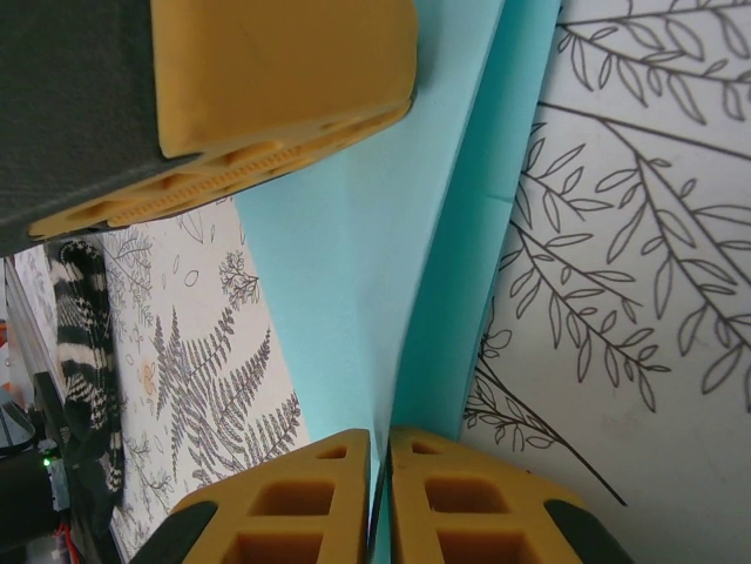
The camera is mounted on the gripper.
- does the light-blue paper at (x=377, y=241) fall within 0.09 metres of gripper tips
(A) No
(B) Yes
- (B) Yes
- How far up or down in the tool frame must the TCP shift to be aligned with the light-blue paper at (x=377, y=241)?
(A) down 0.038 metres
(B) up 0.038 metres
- (B) up 0.038 metres
